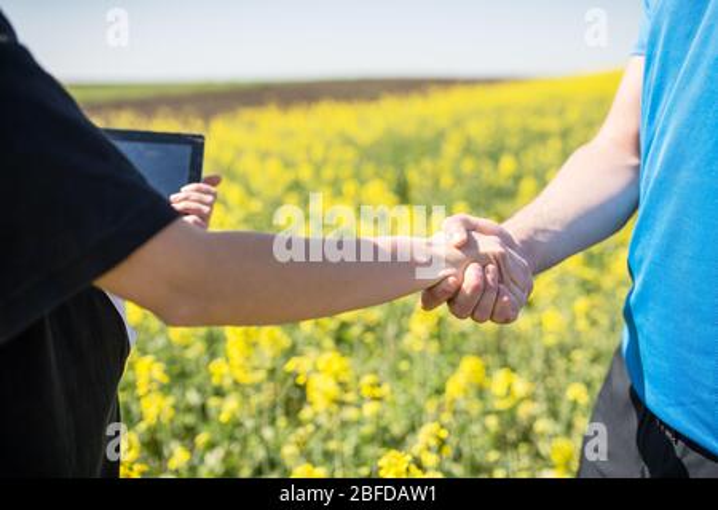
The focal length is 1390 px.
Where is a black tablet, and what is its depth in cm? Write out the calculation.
Pixel: (161, 156)
Opposite edges: (104, 131), (201, 171)
Apparent size = √((201 - 104)² + (171 - 131)²) = 105 px
Physical size ≈ 11.7 cm
Distance = focal length × physical size / apparent size = 1390 × 11.7 / 105 = 154.9 cm
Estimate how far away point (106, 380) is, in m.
1.341
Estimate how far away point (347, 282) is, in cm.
131.3
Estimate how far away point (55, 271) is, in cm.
114.9
